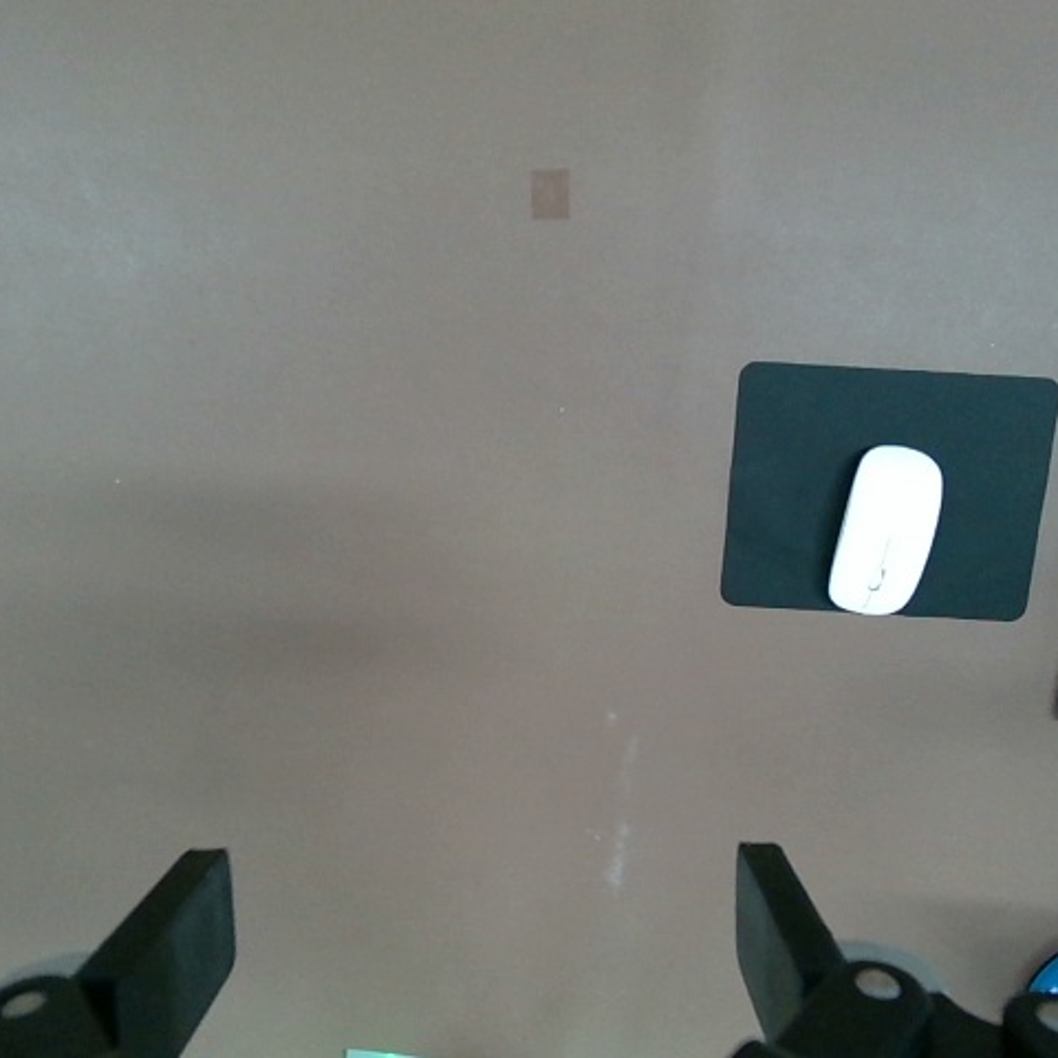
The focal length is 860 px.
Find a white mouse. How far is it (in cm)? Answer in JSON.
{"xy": [895, 497], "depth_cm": 54.3}
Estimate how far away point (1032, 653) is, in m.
0.577
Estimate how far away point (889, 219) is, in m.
0.530
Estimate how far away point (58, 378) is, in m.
0.567
